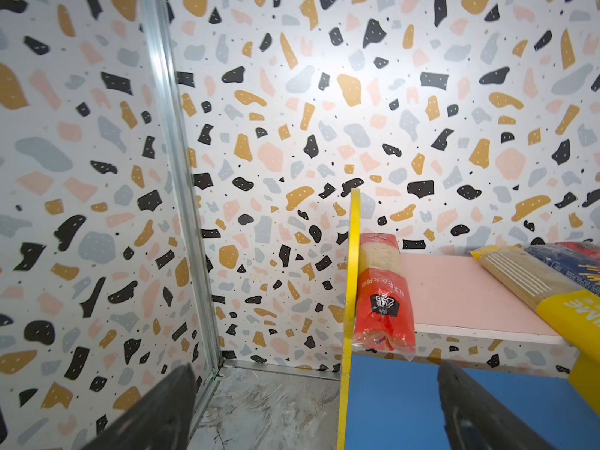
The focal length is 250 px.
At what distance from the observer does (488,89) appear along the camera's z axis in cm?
46.3

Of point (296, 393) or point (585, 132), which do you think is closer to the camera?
point (585, 132)

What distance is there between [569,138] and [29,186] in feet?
2.90

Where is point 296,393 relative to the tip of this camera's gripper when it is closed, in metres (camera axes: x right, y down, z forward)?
(-0.012, 0.367, 0.567)

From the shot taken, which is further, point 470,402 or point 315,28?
point 315,28

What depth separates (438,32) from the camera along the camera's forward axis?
1.483ft

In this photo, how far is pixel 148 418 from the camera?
0.07 m

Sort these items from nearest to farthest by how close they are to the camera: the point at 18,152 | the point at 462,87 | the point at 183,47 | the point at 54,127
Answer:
1. the point at 18,152
2. the point at 54,127
3. the point at 462,87
4. the point at 183,47

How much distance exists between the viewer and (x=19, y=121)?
345 millimetres

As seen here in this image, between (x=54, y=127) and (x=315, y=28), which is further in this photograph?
(x=315, y=28)

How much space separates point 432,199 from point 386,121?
0.615ft

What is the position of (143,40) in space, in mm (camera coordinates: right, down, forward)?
(-285, -318, 504)

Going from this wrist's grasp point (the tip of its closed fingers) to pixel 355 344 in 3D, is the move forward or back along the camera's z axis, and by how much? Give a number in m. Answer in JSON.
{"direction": "forward", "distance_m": 0.173}

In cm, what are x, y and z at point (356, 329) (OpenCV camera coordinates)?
(6.3, 10.7, 26.7)

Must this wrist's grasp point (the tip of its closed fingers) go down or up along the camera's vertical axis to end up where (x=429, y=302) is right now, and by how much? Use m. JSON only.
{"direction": "down", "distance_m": 0.048}

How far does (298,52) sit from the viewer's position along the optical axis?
1.640 feet

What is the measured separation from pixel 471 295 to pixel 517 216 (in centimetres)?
29.6

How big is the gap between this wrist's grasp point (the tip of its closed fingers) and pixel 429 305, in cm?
30.4

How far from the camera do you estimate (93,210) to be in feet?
1.42

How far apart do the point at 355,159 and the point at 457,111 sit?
0.21 metres

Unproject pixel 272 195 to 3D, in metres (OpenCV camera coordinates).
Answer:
(-0.061, -0.063, 0.598)

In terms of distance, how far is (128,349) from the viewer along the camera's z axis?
1.645 ft

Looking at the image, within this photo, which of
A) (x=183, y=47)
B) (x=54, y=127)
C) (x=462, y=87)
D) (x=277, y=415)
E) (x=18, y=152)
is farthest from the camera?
(x=277, y=415)

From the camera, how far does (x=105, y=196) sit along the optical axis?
45.1cm

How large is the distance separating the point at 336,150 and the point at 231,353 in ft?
2.09

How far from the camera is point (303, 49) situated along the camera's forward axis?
19.54 inches

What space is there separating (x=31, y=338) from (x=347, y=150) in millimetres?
574
